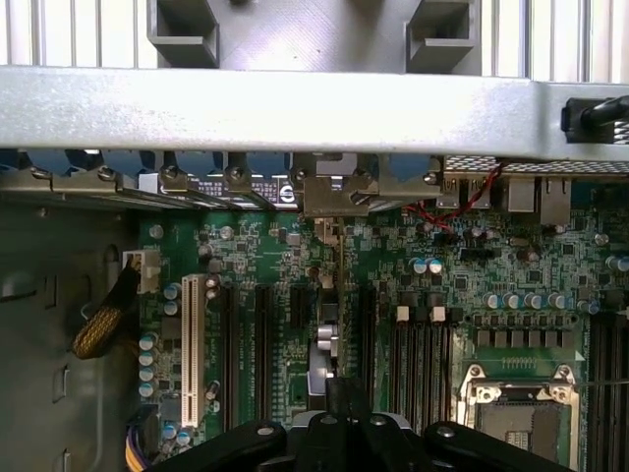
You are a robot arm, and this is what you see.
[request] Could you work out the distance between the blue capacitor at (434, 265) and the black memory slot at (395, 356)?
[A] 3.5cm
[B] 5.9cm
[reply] [B] 5.9cm
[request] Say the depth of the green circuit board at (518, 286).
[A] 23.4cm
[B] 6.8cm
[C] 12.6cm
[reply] [A] 23.4cm
